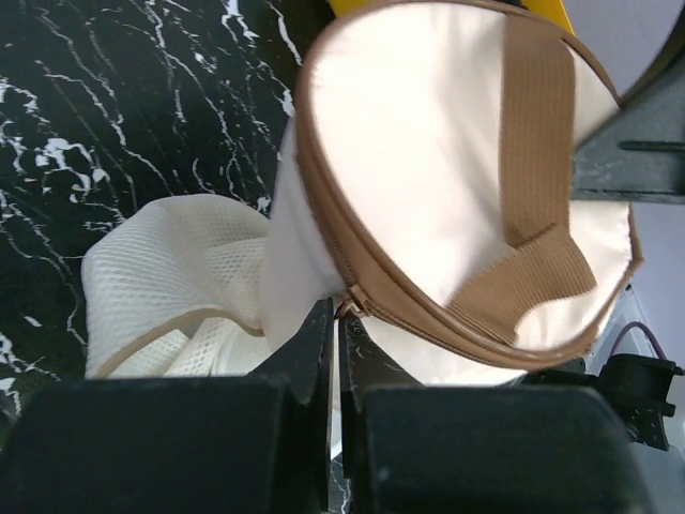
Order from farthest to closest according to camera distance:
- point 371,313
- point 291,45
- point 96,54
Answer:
point 291,45 → point 96,54 → point 371,313

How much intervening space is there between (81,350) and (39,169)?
4.94 inches

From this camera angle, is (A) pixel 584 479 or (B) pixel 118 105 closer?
(A) pixel 584 479

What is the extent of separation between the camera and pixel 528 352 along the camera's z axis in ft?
0.464

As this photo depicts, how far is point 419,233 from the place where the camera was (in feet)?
0.467

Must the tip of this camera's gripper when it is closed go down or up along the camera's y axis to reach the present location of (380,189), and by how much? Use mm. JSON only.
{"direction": "up", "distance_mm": 44}

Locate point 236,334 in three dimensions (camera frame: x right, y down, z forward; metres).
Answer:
(-0.079, 0.054, 0.306)

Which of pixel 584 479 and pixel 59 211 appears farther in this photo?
pixel 59 211

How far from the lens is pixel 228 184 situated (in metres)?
0.348

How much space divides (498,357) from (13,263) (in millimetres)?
295

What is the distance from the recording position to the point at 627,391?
41.7 centimetres

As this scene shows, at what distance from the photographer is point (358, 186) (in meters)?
0.137

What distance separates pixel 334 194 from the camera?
12.9 centimetres

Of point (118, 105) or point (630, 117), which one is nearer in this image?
point (630, 117)

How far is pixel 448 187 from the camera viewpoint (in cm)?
15.6

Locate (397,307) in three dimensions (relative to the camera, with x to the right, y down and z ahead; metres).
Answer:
(0.016, 0.014, 0.127)

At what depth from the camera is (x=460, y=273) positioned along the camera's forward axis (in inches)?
5.73

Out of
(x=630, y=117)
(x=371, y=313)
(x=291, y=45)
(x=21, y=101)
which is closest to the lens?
(x=371, y=313)

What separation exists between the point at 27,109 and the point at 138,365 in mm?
189

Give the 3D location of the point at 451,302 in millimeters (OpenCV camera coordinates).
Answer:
(35, 14, 137)

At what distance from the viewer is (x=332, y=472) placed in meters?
0.368

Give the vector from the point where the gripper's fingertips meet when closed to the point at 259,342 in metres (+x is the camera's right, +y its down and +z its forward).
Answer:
(-0.062, 0.042, 0.168)

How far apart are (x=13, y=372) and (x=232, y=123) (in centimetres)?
23.9

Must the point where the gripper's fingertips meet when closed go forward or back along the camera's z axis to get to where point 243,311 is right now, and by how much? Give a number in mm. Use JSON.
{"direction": "forward", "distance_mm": 148}

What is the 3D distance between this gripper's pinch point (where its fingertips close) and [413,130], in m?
0.075

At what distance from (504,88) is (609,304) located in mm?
98

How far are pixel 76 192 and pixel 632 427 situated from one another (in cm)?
53.3
